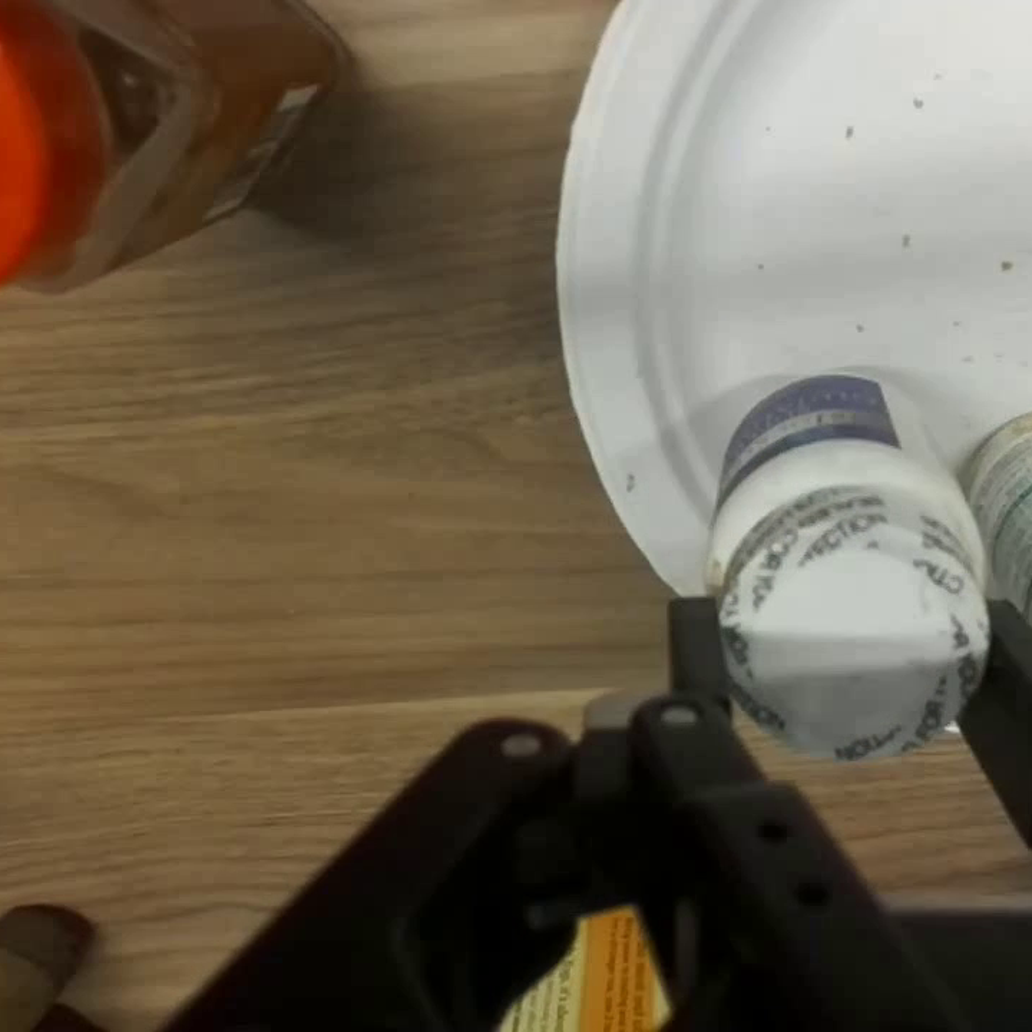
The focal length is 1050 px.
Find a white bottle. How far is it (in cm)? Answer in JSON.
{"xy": [843, 549], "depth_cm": 15.1}
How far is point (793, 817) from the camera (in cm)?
9.9
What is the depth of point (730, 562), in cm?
16.8
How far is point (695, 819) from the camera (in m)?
0.099
